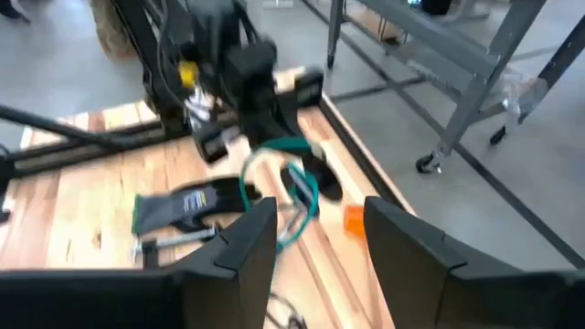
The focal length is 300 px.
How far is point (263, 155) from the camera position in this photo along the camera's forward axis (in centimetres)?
69.0

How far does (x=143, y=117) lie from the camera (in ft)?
2.530

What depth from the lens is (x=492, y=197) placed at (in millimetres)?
1561

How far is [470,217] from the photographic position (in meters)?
1.479

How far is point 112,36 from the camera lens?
2342mm

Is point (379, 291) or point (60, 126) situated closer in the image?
point (379, 291)

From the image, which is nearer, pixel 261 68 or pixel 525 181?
pixel 261 68

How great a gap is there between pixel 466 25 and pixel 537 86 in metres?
1.871

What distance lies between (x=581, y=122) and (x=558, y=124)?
0.571ft

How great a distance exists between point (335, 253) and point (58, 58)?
3.052m

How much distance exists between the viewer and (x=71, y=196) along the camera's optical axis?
61.1cm

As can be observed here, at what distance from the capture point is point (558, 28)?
2968mm

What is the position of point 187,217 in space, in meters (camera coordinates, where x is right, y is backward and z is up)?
(-0.195, -0.558, -0.103)

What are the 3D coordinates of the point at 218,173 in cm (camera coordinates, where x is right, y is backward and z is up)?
(-15.9, -65.2, -2.4)

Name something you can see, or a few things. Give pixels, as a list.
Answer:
- cord (313,191)

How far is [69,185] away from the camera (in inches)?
24.82

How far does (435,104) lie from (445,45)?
85.3cm

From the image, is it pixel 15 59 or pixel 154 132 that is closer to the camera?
pixel 154 132
